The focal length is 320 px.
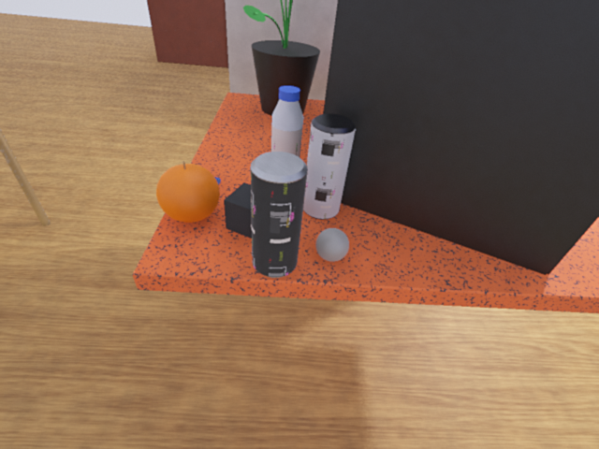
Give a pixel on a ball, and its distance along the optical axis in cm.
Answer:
[332,244], 36.7 cm

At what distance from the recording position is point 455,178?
1.279 feet

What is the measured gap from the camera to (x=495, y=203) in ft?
1.26

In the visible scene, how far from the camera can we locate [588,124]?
0.31 m

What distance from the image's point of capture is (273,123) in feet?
1.61

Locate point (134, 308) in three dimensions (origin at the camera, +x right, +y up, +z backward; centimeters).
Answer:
(-51.7, -26.2, -101.1)

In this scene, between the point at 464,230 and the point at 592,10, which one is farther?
the point at 464,230

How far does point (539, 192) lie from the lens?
356mm

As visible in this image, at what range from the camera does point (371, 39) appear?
34.9cm

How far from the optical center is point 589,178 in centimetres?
32.9

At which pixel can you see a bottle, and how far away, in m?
(287, 122), 0.476 m

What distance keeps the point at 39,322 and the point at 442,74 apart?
3.886 feet

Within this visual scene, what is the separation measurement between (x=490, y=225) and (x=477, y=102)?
0.505 feet

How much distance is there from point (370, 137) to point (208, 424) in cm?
76.7

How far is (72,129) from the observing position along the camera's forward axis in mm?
1882

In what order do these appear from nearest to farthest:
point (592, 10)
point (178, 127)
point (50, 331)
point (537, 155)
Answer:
point (592, 10), point (537, 155), point (50, 331), point (178, 127)

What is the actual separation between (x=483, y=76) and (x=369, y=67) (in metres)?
0.12

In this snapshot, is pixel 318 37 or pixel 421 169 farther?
pixel 318 37

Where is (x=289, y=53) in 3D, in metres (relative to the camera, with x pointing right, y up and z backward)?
(-0.019, 0.338, -0.640)

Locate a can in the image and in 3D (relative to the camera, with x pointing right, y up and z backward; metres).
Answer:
(328, 164), at (0.035, 0.073, -0.393)
